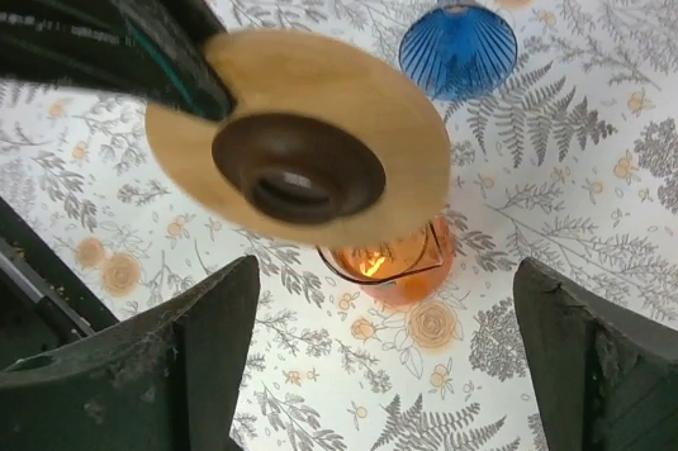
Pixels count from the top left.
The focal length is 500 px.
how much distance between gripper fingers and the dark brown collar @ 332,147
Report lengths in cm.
approximately 5.1 cm

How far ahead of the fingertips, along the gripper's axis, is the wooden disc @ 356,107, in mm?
approximately 51 mm

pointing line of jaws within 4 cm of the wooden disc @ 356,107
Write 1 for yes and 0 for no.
1

